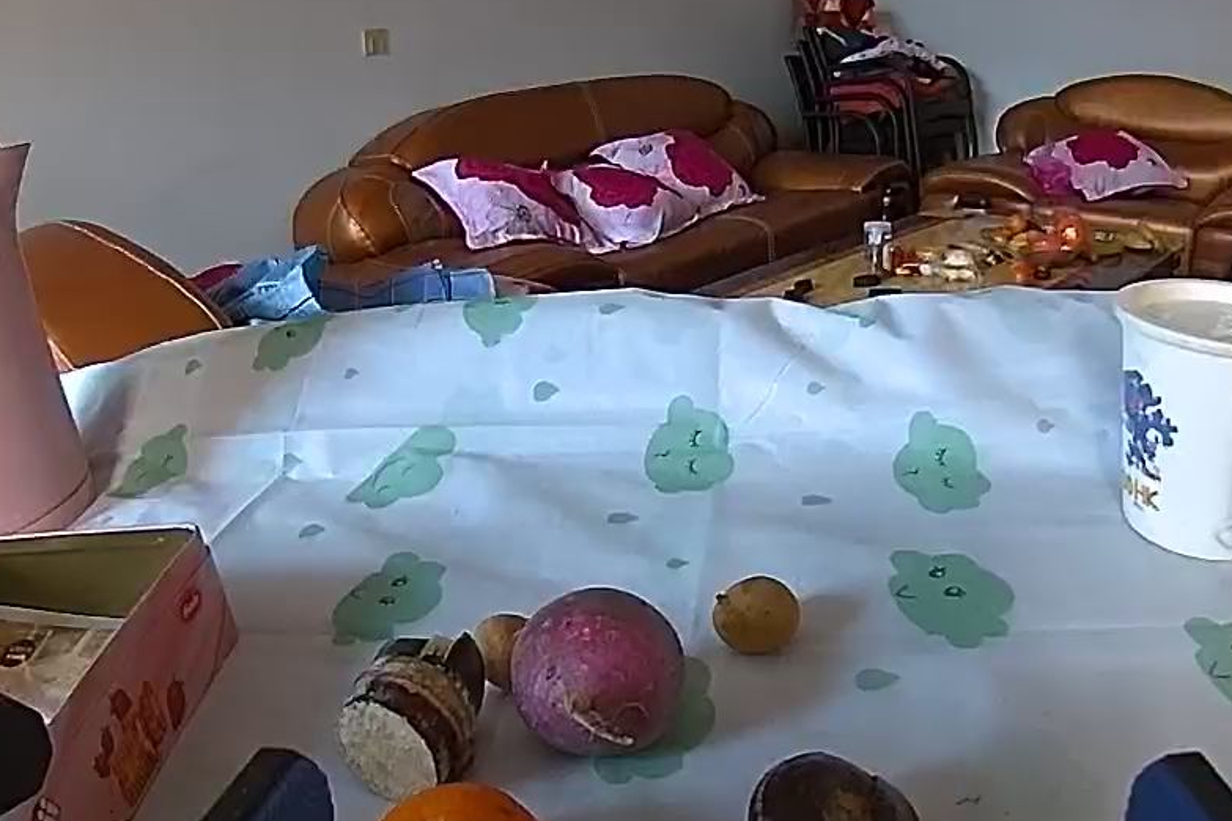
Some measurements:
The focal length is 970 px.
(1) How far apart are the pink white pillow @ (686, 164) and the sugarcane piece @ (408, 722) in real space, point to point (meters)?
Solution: 3.091 m.
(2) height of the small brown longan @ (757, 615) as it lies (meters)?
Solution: 0.020 m.
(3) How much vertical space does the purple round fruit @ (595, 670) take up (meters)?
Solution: 0.046 m.
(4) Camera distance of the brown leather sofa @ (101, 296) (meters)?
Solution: 1.250 m.
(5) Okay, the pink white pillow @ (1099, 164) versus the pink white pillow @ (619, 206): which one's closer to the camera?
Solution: The pink white pillow @ (619, 206).
